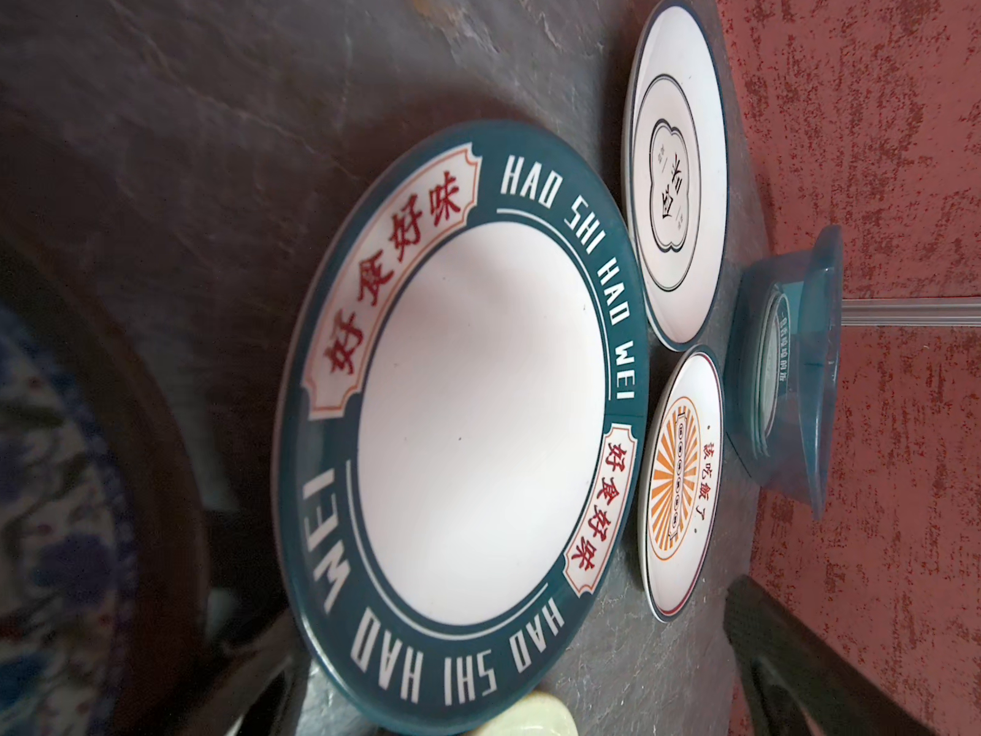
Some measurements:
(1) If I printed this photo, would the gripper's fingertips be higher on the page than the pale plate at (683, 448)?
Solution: no
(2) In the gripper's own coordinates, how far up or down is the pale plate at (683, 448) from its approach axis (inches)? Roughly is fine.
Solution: down by 4 inches
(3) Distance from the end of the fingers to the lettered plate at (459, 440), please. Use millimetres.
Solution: 51 millimetres
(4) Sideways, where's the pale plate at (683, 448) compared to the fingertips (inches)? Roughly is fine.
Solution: right by 5 inches
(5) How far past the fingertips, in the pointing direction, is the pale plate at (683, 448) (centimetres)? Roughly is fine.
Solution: 20 centimetres
